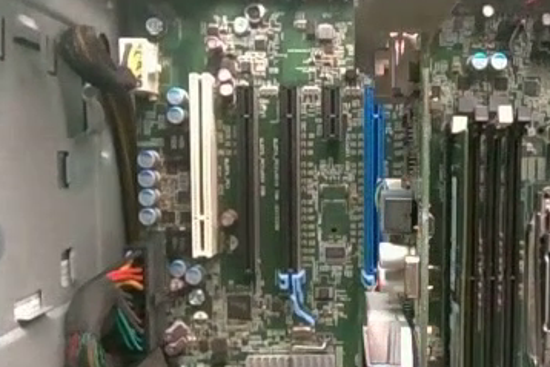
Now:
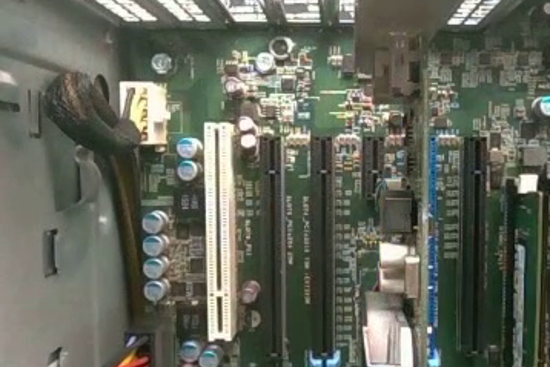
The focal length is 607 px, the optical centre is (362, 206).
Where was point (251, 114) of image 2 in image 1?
[229, 68]
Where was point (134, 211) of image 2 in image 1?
[130, 145]
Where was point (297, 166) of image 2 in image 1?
[268, 113]
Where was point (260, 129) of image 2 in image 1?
[237, 81]
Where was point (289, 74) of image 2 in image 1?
[261, 35]
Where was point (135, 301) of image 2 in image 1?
[132, 225]
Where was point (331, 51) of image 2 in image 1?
[296, 16]
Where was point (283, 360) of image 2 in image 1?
[256, 277]
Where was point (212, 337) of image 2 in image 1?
[196, 254]
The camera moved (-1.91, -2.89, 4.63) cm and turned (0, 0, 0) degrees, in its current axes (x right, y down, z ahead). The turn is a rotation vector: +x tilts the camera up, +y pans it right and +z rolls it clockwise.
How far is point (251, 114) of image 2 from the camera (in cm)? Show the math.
In image 1: (229, 68)
Lens distortion: small
Corrected for the turn = (229, 68) rotated by (0, 0, 0) degrees = (229, 68)
Disparity in y = 68 − 114 = -46 px
Pixels from centre = 68 − 206 = -138 px
Depth = (focal length × move down − pixels from centre × move ahead) / disparity = (607 × (-2.89) − (-138) × 4.63) / (-46) = (-1754.23 − (-638.94)) / (-46) = -1115.29 / (-46) = 24.2 cm
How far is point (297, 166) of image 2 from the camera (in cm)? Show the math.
In image 1: (268, 113)
Lens distortion: small
Corrected for the turn = (268, 113) rotated by (0, 0, 0) degrees = (268, 113)
Disparity in y = 113 − 166 = -53 px
Pixels from centre = 113 − 206 = -93 px
Depth = (focal length × move down − pixels from centre × move ahead) / disparity = (607 × (-2.89) − (-93) × 4.63) / (-53) = (-1754.23 − (-430.59)) / (-53) = -1323.64 / (-53) = 25.0 cm
